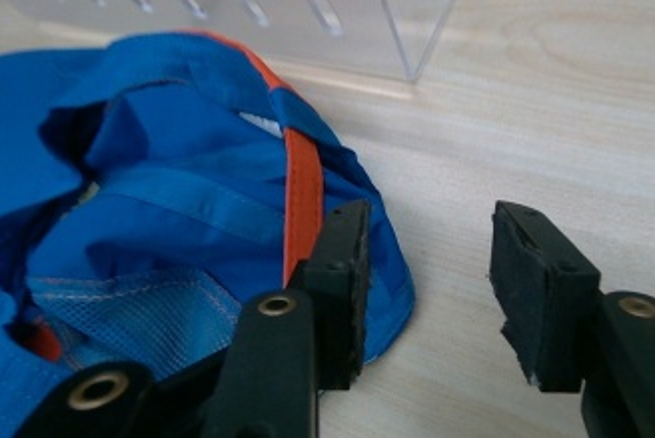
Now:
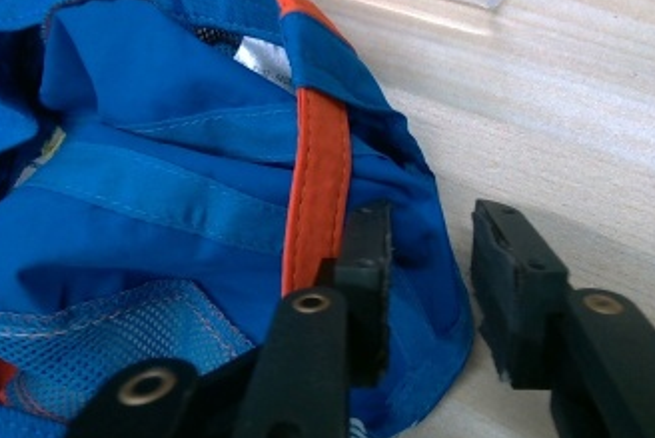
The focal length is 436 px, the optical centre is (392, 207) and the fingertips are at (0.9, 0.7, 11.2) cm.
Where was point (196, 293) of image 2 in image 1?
[206, 278]
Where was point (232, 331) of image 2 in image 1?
[236, 304]
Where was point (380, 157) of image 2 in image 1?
[341, 178]
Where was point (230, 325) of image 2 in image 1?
[234, 300]
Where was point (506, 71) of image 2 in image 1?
[423, 119]
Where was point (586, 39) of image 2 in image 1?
[471, 96]
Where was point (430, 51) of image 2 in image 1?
[370, 110]
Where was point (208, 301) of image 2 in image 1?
[216, 283]
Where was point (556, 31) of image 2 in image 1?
[452, 92]
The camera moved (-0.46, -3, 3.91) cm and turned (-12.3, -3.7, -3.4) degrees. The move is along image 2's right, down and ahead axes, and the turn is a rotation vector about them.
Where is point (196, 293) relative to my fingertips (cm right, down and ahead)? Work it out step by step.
Match in image 1: (206, 278)
Lens distortion: small
With the camera's turn undone = (206, 278) rotated by (12.3, 3.7, 3.4) degrees = (239, 173)
Parallax in y = 173 - 293 = -120 px
Pixels from centre = 173 - 207 = -34 px
Depth = (focal length * move down - pixels from centre * move ahead) / parallax = (436 * (-3) - (-34) * 3.91) / (-120) = (-1308 - (-132.94)) / (-120) = -1175.06 / (-120) = 9.8 cm
Right of the camera = (x - centre x) * depth / focal length = (196 - 392) * 9.8 / 436 = -4.4 cm
Down from the camera = (y - centre y) * depth / focal length = (293 - 207) * 9.8 / 436 = 1.9 cm
Offset = (right, down, depth) - fingertips = (-4.4, 1.9, 9.8) - (0.9, 0.7, 11.2) = (-5.3, 1.2, -1.4) cm
If I closed now, would that point be between the fingertips? no
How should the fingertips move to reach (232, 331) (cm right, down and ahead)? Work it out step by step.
Match in image 1: (236, 304)
Lens distortion: small
With the camera's turn undone = (236, 304) rotated by (12.3, 3.7, 3.4) degrees = (268, 200)
Parallax in y = 200 - 331 = -131 px
Pixels from centre = 200 - 207 = -7 px
Depth = (focal length * move down - pixels from centre * move ahead) / parallax = (436 * (-3) - (-7) * 3.91) / (-131) = (-1308 - (-27.37)) / (-131) = -1280.63 / (-131) = 9.8 cm
Right of the camera = (x - centre x) * depth / focal length = (232 - 392) * 9.8 / 436 = -3.6 cm
Down from the camera = (y - centre y) * depth / focal length = (331 - 207) * 9.8 / 436 = 2.8 cm
Offset = (right, down, depth) - fingertips = (-3.6, 2.8, 9.8) - (0.9, 0.7, 11.2) = (-4.5, 2.1, -1.4) cm
If I closed now, would that point be between the fingertips? maybe
